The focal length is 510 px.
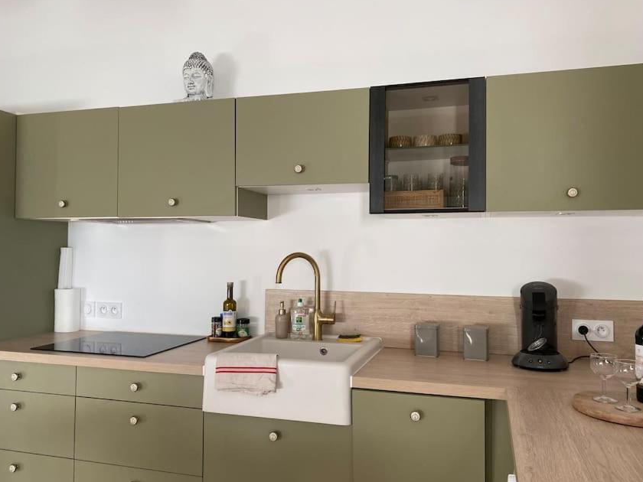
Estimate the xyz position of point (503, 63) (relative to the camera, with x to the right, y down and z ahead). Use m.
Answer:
(0.81, -0.79, 2.27)

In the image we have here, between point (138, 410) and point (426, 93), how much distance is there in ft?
5.59

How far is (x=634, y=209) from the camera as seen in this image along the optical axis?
1793 mm

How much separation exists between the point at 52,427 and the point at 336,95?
5.99 ft

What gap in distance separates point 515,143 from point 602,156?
301 millimetres

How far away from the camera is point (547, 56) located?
2212mm

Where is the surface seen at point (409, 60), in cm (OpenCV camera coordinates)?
(41, -84, 240)

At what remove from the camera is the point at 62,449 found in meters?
2.16

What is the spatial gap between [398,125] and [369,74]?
52 centimetres

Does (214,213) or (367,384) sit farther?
(214,213)

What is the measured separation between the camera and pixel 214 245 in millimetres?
2636

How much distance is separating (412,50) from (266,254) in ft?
3.94

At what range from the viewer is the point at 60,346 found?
2.34 meters

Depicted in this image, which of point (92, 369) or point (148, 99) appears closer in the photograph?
point (92, 369)

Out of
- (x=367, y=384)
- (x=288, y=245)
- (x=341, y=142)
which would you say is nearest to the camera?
(x=367, y=384)

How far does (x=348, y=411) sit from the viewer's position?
178 cm

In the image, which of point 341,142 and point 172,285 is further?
point 172,285

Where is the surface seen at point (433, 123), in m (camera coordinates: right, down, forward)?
(0.45, -0.47, 2.04)

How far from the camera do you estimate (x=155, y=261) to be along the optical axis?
2.73 metres

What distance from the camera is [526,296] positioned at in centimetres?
201

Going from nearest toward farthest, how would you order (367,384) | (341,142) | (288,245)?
(367,384) → (341,142) → (288,245)

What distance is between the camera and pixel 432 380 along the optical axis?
5.74 feet

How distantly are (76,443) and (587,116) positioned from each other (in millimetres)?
2378
